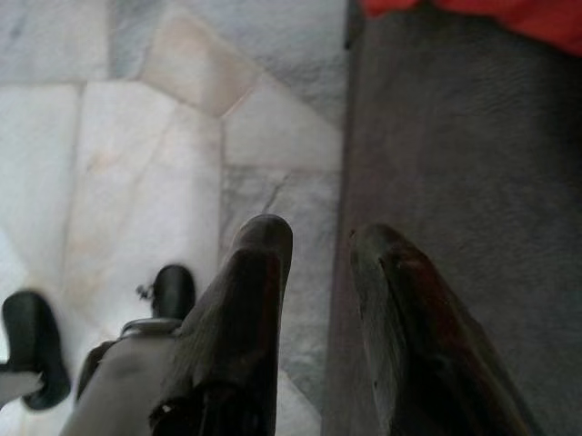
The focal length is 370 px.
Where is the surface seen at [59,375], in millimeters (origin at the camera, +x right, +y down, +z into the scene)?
(-397, 283, 630)

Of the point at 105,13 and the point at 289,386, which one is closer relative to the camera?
the point at 105,13

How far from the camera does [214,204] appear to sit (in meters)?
0.66

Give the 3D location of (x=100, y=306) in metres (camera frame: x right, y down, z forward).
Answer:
(-0.329, 0.165, 0.636)

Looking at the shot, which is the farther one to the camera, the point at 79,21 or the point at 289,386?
the point at 289,386

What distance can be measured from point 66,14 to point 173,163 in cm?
29.4

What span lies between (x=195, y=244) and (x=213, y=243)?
31mm

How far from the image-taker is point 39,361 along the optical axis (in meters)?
0.62

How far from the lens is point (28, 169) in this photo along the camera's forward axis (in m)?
0.61

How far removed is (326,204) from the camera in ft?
2.27

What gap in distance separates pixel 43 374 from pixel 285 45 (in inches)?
28.34

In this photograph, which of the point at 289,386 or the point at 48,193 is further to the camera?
the point at 289,386

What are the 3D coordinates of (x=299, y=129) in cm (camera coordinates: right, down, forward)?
(2.1, -15.5, 67.7)

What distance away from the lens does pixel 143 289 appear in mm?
647

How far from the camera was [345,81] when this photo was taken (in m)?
0.68

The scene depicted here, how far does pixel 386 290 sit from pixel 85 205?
2.180 ft

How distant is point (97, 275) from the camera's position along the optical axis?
63.0cm

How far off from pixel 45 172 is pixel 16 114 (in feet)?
0.33

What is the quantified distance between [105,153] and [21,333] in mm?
340

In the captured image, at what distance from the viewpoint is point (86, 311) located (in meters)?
0.63

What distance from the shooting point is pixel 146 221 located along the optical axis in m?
0.65
